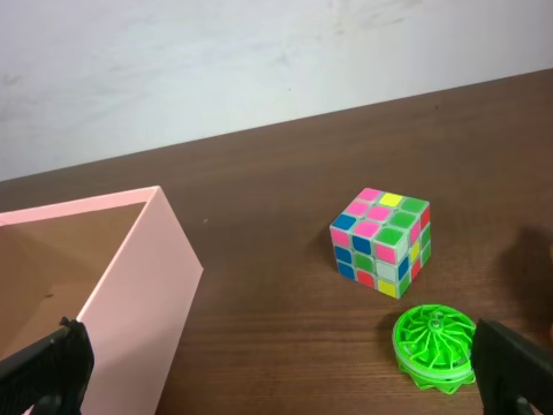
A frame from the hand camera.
the green disc near x=436, y=345 observed depth - 22.4 cm
estimated depth of the colourful puzzle cube near x=381, y=240 - 26.4 cm
straight-line distance the colourful puzzle cube near x=381, y=240 to the green disc near x=436, y=345 - 7.5 cm
the spot at pixel x=113, y=361/the spot at pixel x=326, y=97 farther from lens - The spot at pixel x=326, y=97
depth at the spot at pixel x=114, y=204 - 33.1 cm
camera-to-spot at pixel x=256, y=193 distance - 46.1 cm
the spot at pixel x=114, y=204 distance from the spot at pixel x=326, y=97 - 37.8 cm
